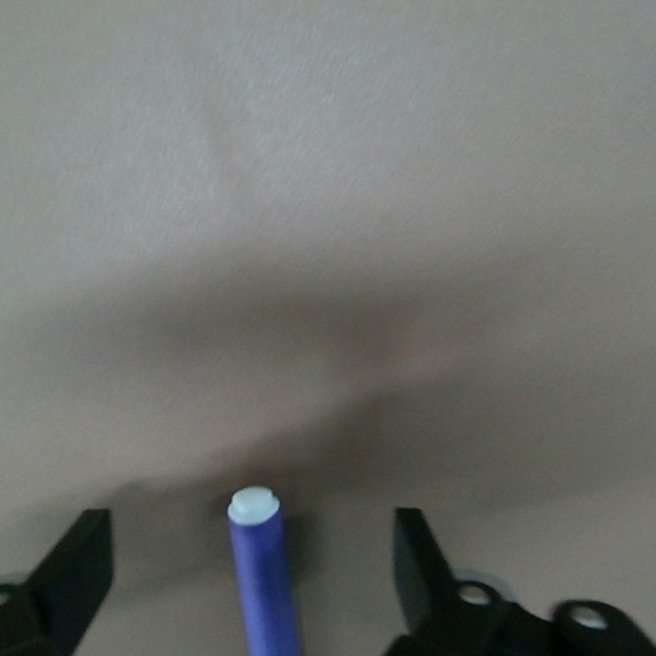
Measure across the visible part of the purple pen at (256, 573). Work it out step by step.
Actual size ≈ 1.5 cm
Edges: (236, 576), (289, 569)
Apparent size = √((289 − 236)² + (576 − 569)²) = 53 px
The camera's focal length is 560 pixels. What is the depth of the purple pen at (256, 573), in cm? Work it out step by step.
Depth = focal length × actual size ÷ apparent size = 560 × 1.5 ÷ 53 = 15.8 cm
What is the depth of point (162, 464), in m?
0.160
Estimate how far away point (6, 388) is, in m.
0.156
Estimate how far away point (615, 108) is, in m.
0.142
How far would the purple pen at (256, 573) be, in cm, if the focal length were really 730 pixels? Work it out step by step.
Depth = focal length × actual size ÷ apparent size = 730 × 1.5 ÷ 53 = 20.7 cm
